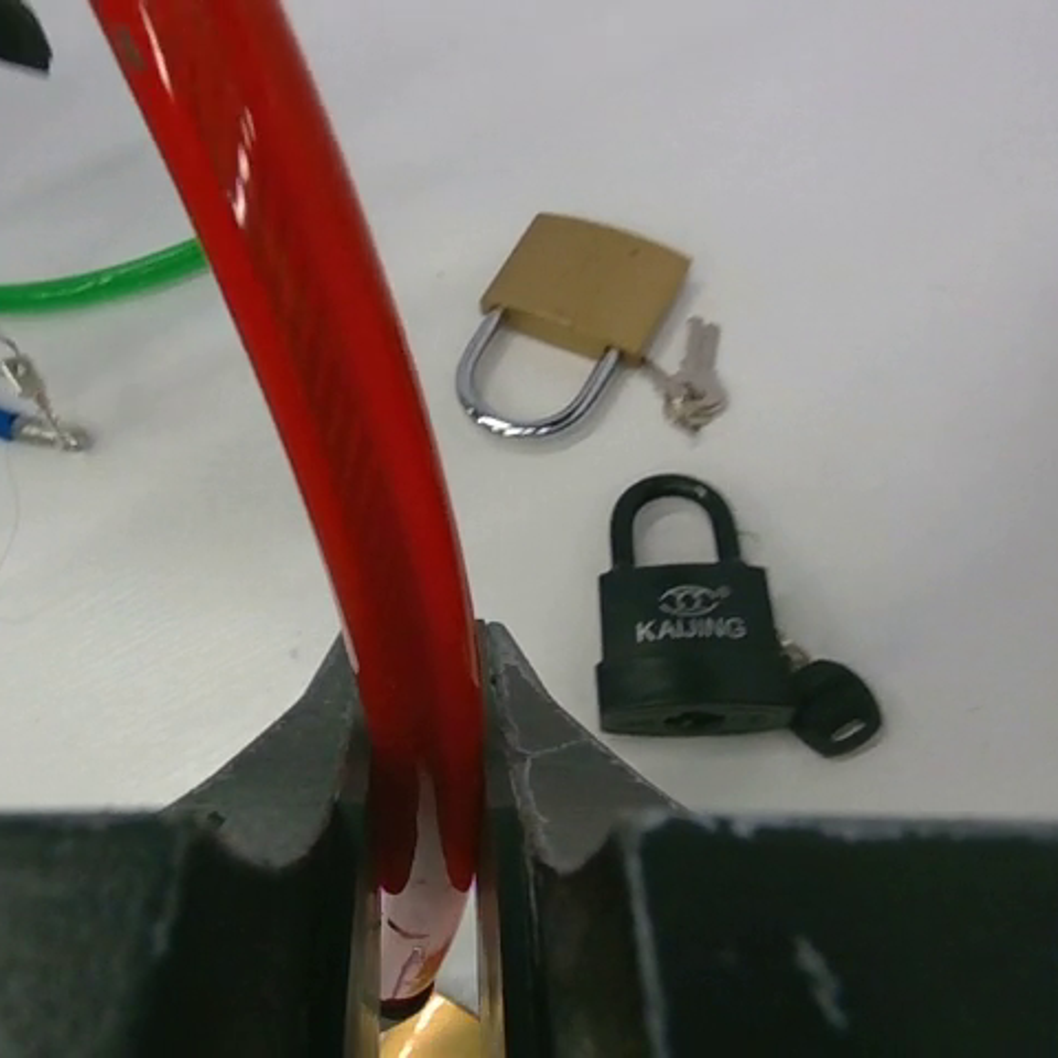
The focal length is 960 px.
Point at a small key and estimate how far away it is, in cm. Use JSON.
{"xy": [840, 710], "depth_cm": 28.2}
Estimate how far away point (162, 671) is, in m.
0.33
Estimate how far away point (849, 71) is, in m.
0.42
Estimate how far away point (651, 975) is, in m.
0.03
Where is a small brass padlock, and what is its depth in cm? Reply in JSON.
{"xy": [587, 285], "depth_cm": 36.5}
